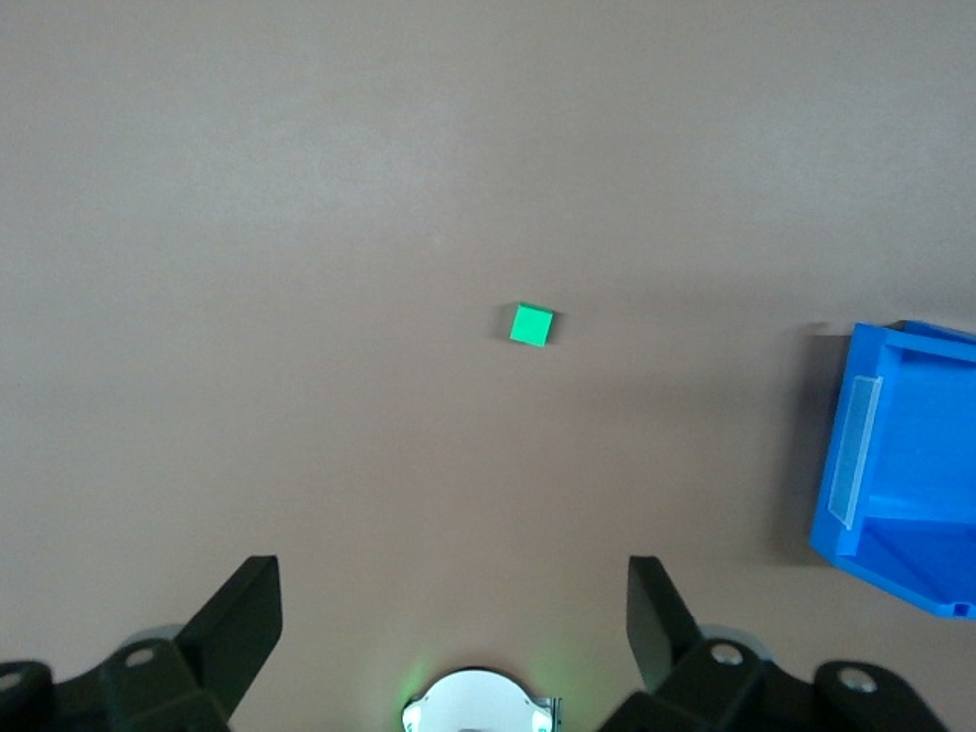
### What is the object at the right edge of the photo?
It is a blue plastic bin.

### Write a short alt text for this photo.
A robot gripper's view of a plain surface with a small green cube and a blue bin.

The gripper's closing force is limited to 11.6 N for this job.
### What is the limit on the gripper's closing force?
11.6 N

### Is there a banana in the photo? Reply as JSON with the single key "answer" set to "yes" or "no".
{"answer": "no"}

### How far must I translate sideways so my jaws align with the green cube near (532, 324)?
1.9in to the right

